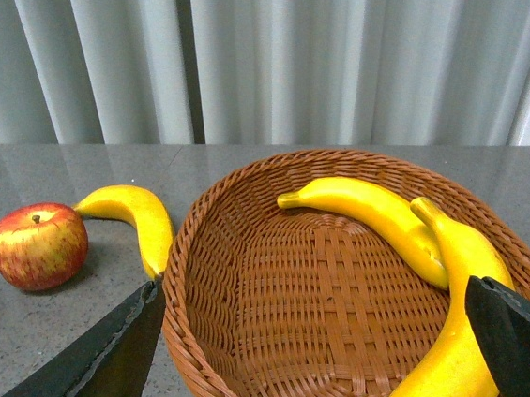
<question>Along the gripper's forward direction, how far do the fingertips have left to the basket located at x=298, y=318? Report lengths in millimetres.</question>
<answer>125 millimetres</answer>
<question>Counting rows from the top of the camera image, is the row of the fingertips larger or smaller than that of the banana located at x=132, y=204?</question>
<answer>larger</answer>
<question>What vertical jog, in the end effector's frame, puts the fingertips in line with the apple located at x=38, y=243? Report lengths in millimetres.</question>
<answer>down by 110 millimetres</answer>
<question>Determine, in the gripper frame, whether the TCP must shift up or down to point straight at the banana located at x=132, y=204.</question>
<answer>down</answer>
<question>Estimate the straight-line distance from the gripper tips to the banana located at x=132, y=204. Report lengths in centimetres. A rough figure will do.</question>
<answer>33 centimetres</answer>
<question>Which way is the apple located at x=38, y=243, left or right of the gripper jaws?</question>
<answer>left</answer>
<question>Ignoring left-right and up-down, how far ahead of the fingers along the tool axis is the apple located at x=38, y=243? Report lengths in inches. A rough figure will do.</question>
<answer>7 inches</answer>
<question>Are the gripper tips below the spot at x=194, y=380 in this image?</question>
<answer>no</answer>
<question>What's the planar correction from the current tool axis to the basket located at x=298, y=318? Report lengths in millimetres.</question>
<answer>right by 11 millimetres, then down by 147 millimetres</answer>
